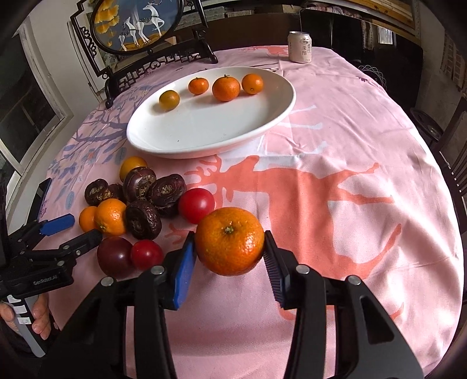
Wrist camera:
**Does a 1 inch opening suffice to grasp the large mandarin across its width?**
Nope

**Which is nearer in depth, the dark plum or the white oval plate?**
The dark plum

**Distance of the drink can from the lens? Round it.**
About 13 inches

